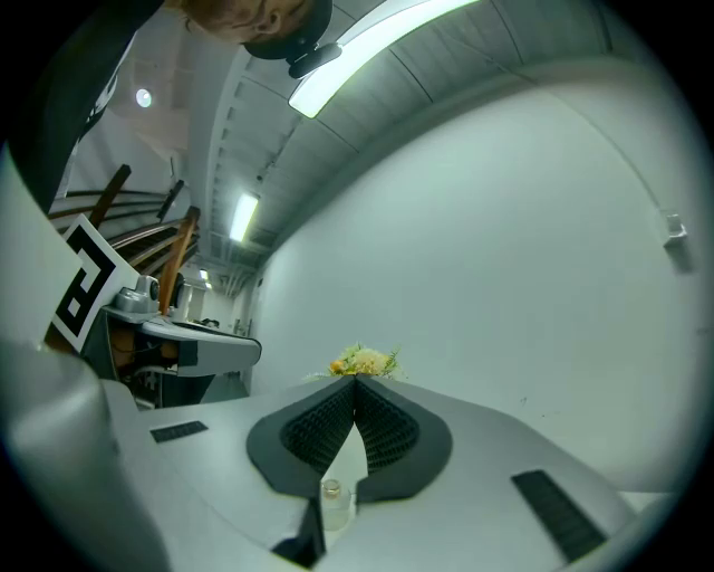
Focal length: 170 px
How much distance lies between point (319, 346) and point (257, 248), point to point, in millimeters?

2740 mm.

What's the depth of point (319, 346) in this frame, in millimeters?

877 mm.

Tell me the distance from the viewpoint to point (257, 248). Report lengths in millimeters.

2794 mm.

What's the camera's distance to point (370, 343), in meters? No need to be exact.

0.64 m.

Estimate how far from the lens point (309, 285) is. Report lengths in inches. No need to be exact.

46 in.

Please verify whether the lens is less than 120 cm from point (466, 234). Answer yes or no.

Yes.

